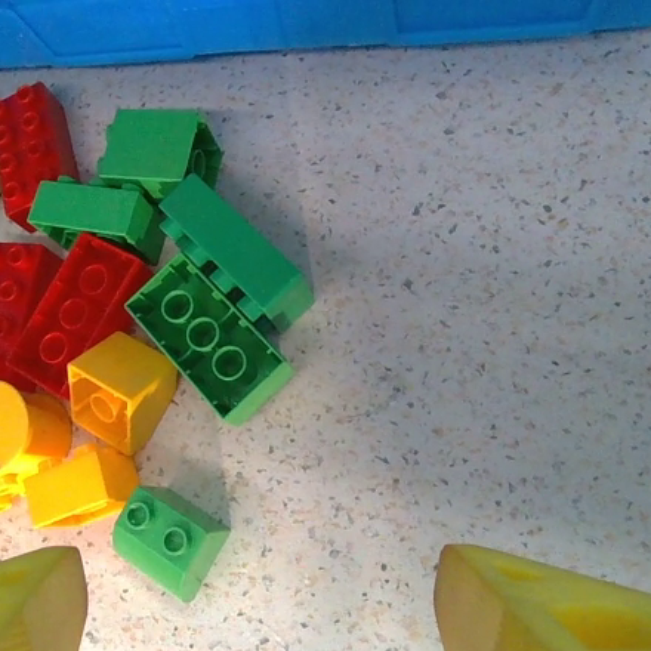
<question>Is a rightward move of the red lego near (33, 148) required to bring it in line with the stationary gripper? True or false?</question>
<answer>True.</answer>
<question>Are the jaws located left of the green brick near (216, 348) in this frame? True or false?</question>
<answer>False.</answer>
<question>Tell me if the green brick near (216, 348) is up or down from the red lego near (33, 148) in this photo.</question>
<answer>down</answer>
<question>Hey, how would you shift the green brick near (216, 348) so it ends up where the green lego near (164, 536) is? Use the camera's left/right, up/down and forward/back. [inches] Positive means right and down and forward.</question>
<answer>-0.6, 2.5, -1.0</answer>
